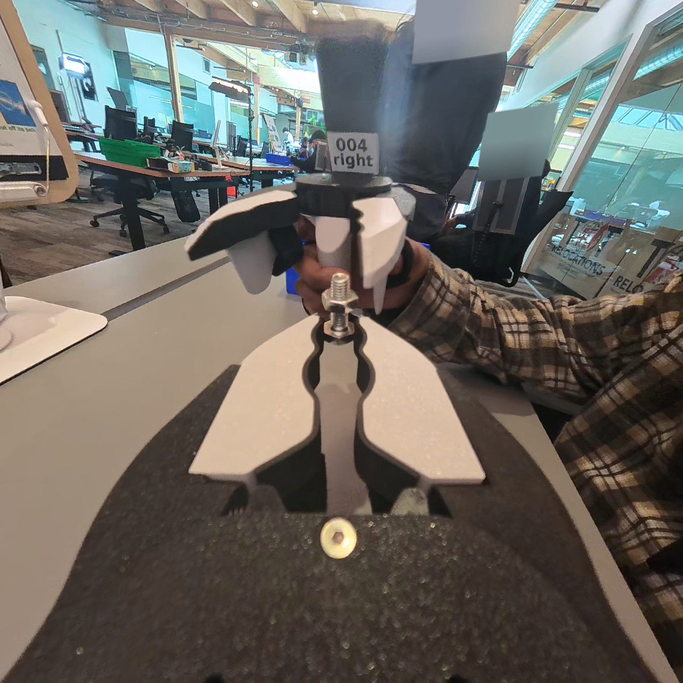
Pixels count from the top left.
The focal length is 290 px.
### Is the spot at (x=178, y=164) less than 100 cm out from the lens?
No.

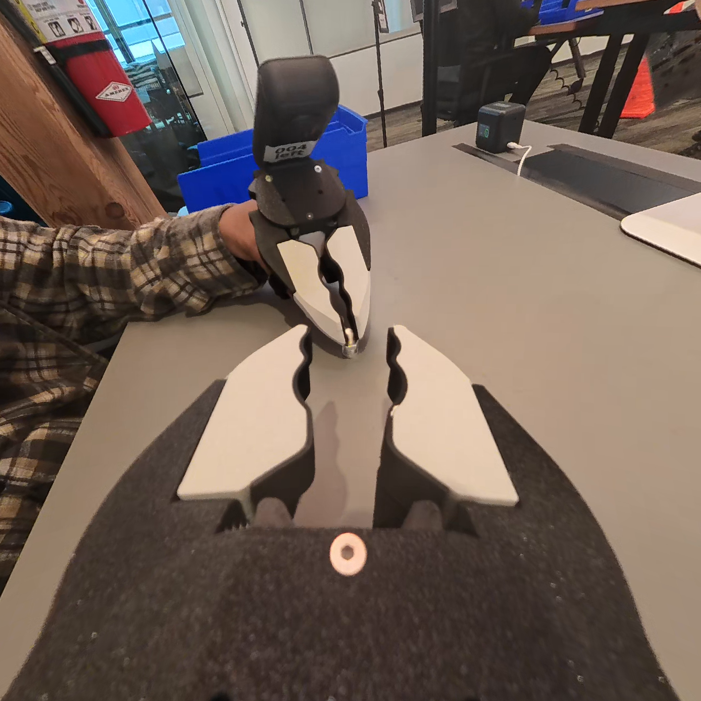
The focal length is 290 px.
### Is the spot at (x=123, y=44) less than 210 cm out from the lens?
No.

